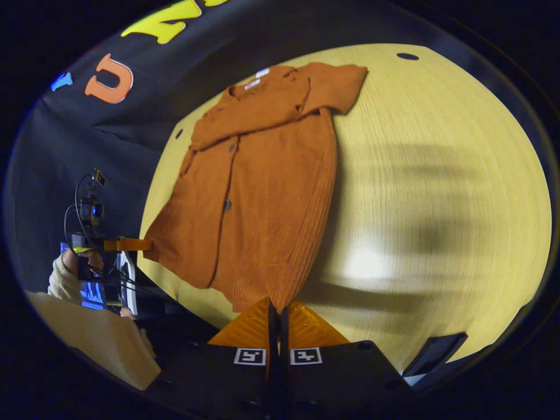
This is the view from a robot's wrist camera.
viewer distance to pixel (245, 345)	6.9 centimetres
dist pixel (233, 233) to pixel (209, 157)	23.3 centimetres
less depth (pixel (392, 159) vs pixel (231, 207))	pixel (392, 159)
